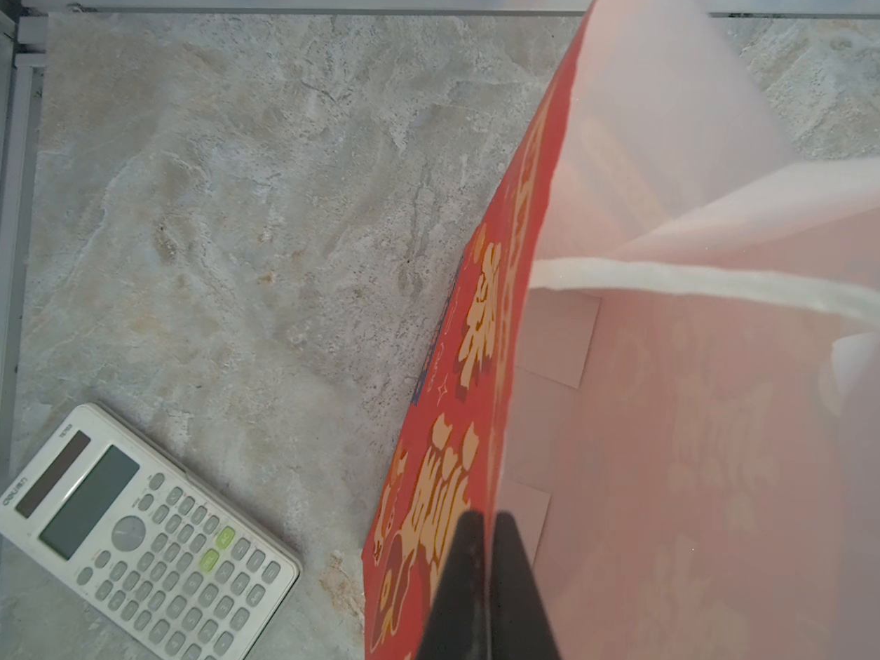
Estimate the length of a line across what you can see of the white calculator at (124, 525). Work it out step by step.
Real span ≈ 16.7 cm
Opposite edges: (35, 456), (260, 632)
Span in the image = √((260 − 35)² + (632 − 456)²) = 286 px
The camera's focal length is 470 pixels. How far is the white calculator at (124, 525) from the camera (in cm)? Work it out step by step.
Depth = focal length × real span ÷ span in the image = 470 × 16.7 ÷ 286 = 27.4 cm
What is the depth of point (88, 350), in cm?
30.9
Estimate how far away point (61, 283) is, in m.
0.31
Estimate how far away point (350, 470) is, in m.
0.32
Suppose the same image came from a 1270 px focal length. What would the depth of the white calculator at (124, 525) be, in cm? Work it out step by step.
Depth = focal length × real span ÷ span in the image = 1270 × 16.7 ÷ 286 = 74.2 cm
